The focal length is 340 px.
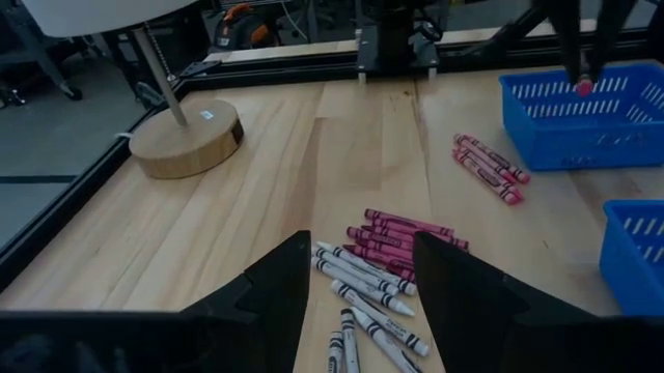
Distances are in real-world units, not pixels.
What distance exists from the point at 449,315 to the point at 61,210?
0.429 metres

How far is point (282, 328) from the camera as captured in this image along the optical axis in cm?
6.9

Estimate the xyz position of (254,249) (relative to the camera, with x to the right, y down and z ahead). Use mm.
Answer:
(-72, 54, 304)

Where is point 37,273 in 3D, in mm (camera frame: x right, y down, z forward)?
(-281, 79, 315)

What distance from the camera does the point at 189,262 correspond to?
0.990 feet

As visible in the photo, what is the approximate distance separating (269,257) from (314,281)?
196mm

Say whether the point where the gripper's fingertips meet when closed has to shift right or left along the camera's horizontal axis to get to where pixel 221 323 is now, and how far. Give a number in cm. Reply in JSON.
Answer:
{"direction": "left", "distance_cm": 2.3}

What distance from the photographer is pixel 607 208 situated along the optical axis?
0.718 ft

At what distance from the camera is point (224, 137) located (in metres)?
0.406

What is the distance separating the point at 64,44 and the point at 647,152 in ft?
14.440

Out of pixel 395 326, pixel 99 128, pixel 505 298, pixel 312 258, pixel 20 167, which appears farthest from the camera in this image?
pixel 99 128

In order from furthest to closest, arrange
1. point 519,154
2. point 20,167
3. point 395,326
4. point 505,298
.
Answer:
point 20,167, point 519,154, point 395,326, point 505,298

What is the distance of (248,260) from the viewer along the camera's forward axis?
29.5cm

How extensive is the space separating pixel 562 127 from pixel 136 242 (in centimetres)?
41.0

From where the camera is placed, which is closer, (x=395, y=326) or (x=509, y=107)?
(x=395, y=326)

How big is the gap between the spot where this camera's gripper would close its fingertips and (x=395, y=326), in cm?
14.3

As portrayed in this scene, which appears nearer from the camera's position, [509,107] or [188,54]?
[509,107]

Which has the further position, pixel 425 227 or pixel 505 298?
pixel 425 227

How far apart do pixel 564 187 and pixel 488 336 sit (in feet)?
1.014

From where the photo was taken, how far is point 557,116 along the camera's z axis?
386 mm

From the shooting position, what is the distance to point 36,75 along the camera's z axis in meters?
3.092

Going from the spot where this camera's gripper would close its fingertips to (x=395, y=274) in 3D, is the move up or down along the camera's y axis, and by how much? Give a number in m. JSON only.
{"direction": "down", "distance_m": 0.047}

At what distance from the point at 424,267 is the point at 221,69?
60.6 cm

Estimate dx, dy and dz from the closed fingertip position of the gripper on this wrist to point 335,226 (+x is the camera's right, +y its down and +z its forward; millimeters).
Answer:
(-9, 15, 202)

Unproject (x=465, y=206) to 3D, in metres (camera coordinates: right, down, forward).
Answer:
(0.121, 0.016, 0.309)

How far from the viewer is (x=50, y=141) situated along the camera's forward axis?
2.391 m

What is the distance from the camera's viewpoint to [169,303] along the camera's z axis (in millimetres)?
272
